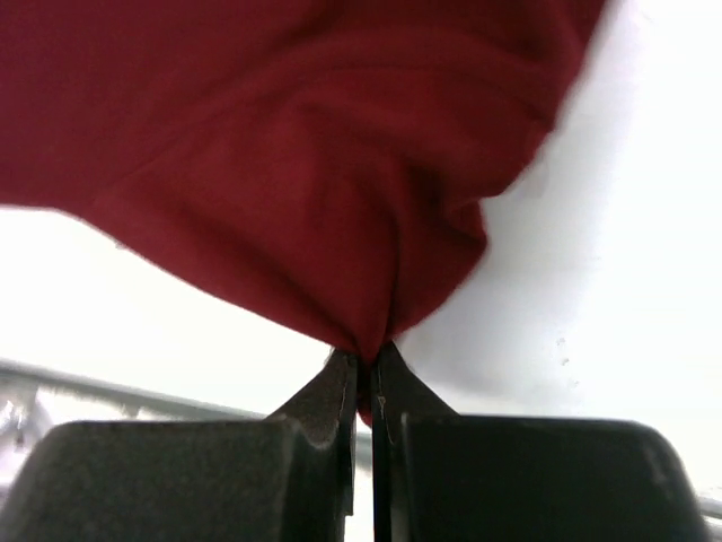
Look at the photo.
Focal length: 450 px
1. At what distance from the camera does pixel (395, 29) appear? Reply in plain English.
The range from the camera to pixel (395, 29) is 123 millimeters.
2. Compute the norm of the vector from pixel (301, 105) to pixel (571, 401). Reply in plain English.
The distance of pixel (301, 105) from pixel (571, 401) is about 146 millimeters.
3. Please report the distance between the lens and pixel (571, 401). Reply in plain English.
Pixel (571, 401) appears at a camera distance of 171 millimeters.
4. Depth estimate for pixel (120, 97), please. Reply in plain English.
Pixel (120, 97) appears at a camera distance of 175 millimeters.
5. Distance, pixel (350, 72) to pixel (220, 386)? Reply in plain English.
The real-world distance between pixel (350, 72) and pixel (220, 386) is approximately 212 millimeters.
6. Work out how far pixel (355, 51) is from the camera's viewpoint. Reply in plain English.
The picture puts pixel (355, 51) at a depth of 130 millimeters.
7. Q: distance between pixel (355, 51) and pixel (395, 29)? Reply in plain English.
The vector from pixel (355, 51) to pixel (395, 29) has a length of 13 millimeters.
